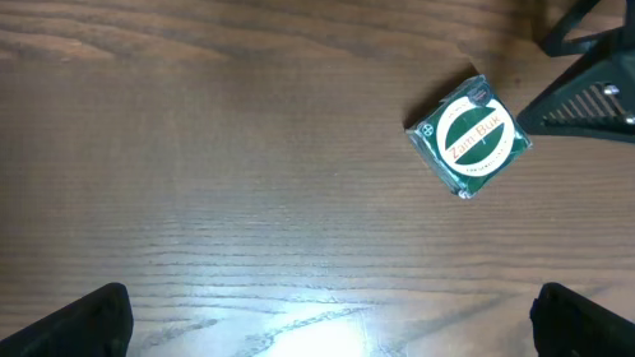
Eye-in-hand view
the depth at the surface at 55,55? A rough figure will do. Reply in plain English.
The surface at 55,55 lies at roughly 11 in from the camera.
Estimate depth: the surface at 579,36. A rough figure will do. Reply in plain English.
The surface at 579,36 sits 12 in from the camera.
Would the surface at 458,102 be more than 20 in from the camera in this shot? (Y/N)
N
